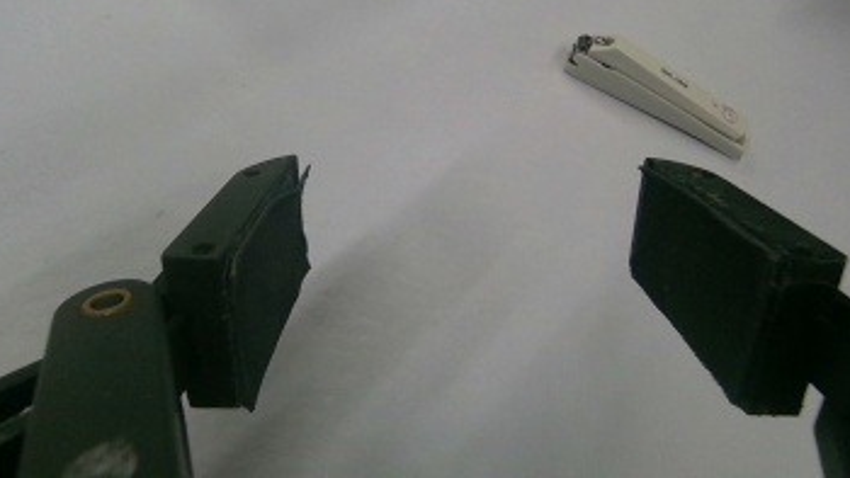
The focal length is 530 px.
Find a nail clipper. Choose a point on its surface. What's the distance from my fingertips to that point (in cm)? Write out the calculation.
Where the fingertips would meet: at (463, 217), depth ≈ 11.2 cm
Nail clipper: at (656, 93), depth ≈ 18.0 cm
Ahead = object depth − fingertip depth = 18.0 − 11.2 = 6.8 cm
Right of the fingertips ≈ 7.3 cm
Down from the fingertips ≈ -3.8 cm
Straight-line distance = √(ahead² + right² + down²) = √(6.8² + 7.3² + (-3.8)²) = 10.7 cm
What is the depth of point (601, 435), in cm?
12.7
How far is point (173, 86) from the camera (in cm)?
14.5
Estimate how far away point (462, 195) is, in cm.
15.1
